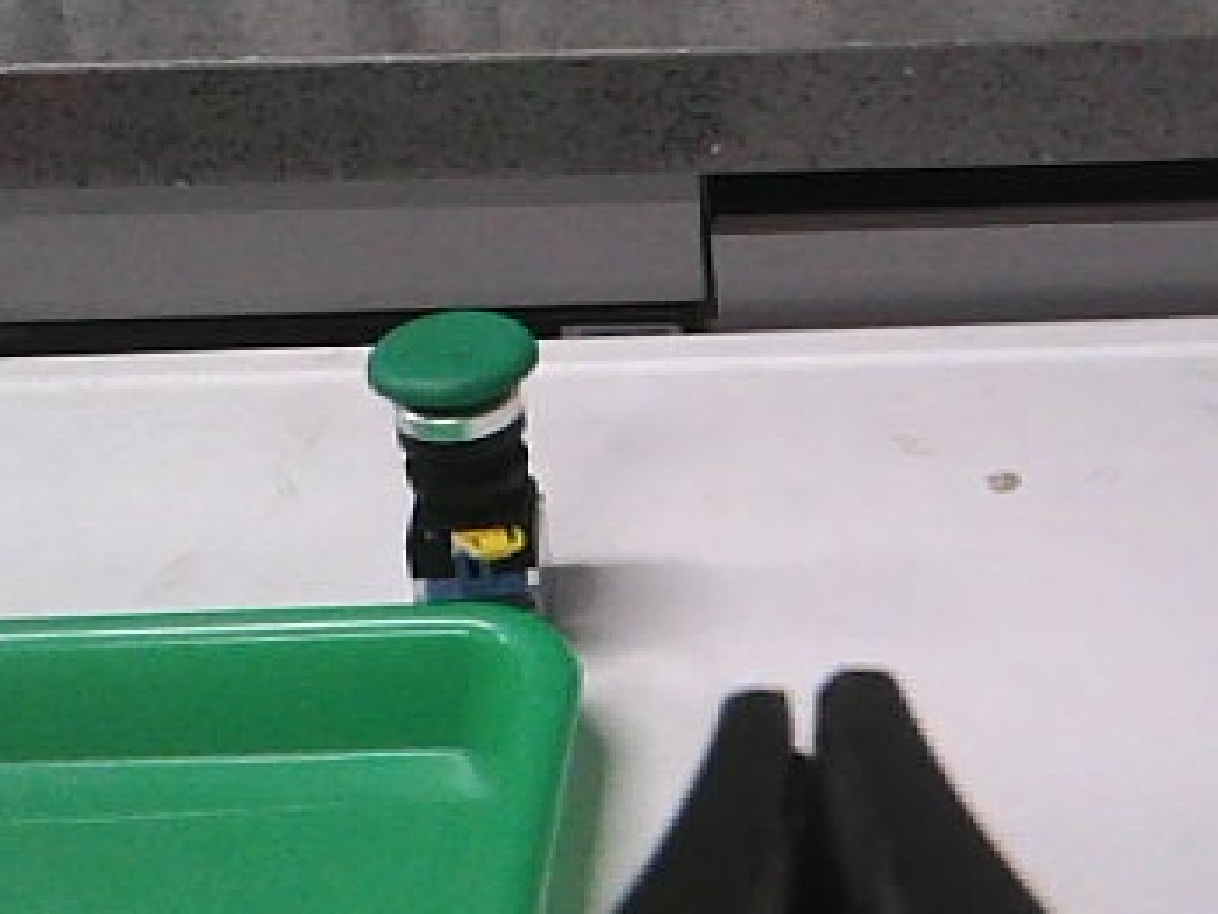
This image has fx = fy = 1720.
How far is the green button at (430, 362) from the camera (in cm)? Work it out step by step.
True size ≈ 3.7 cm
Edges: (369, 362), (533, 362)
Size in pixels = 533 - 369 = 164 px
Distance from the camera = focal length × true size / size in pixels = 1720 × 3.7 / 164 = 38.8 cm
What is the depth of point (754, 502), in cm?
47.4
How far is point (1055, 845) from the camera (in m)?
0.357
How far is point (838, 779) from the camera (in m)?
0.097
